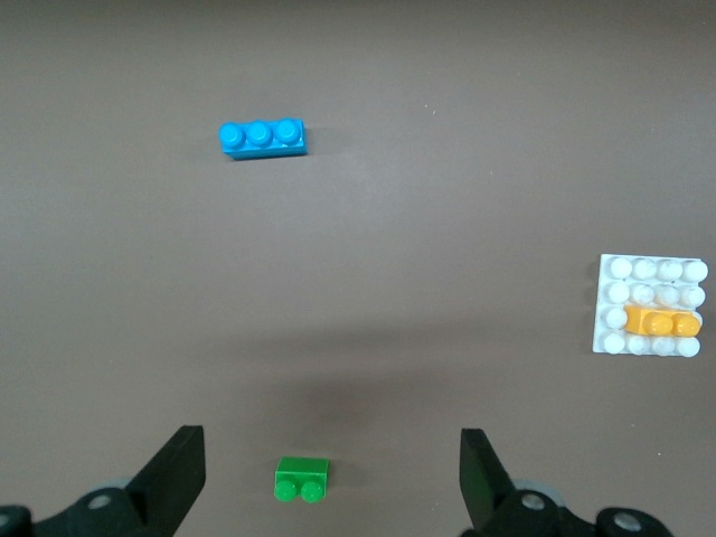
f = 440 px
Query: The blue three-stud brick @ 260,139: nearer than 630 mm to the end effector's fingertips? (Y/N)
Result: Y
Query: The green two-stud block @ 302,476: offset from the fingertips, in the hand frame? No need to be exact.
Result: left 62 mm, down 214 mm and forward 341 mm
